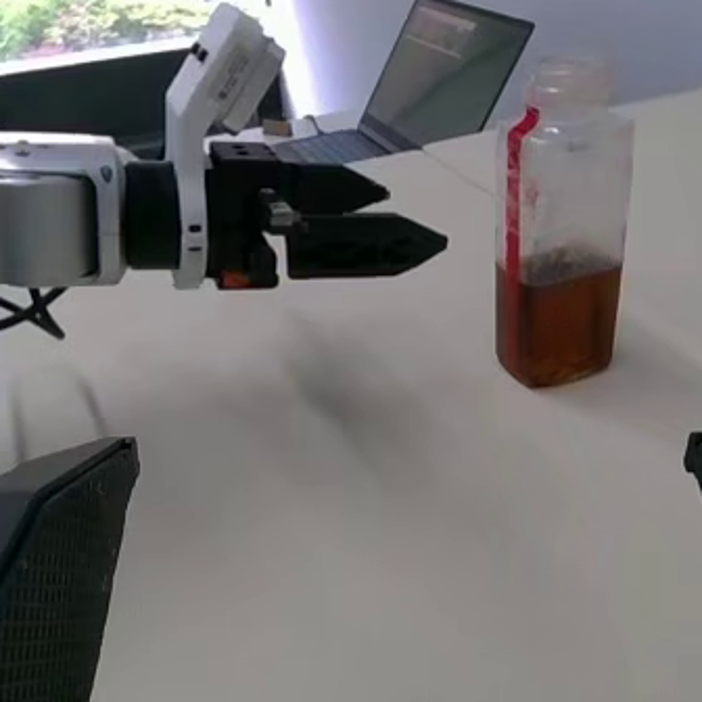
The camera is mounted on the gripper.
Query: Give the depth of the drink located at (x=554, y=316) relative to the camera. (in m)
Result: 0.403
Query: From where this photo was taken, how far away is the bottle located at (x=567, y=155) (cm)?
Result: 36.3
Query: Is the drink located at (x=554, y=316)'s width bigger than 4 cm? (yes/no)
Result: yes
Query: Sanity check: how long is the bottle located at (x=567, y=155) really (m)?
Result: 0.155
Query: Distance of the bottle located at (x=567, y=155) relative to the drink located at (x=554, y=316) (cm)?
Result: 7.9
